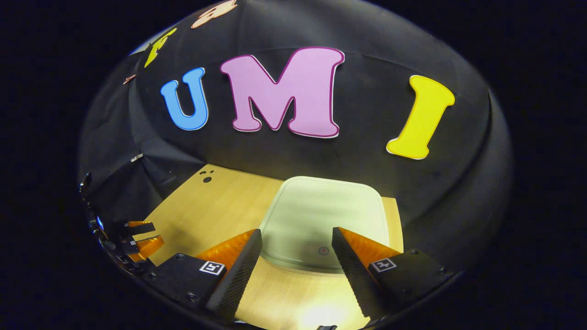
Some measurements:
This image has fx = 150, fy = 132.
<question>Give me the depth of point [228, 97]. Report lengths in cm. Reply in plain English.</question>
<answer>From where the picture was taken, point [228, 97] is about 38 cm away.</answer>
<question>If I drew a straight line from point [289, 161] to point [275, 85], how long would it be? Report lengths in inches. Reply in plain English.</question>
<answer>The distance from point [289, 161] to point [275, 85] is 12 in.</answer>
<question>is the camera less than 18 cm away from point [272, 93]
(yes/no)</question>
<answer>No.</answer>
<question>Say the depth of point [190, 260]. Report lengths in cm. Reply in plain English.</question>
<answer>Measured from the camera, point [190, 260] is 6 cm away.</answer>
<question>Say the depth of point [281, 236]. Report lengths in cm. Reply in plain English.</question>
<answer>The camera is separated from point [281, 236] by 19 cm.</answer>
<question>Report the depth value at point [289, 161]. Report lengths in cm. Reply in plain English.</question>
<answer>Point [289, 161] sits 55 cm from the camera.</answer>
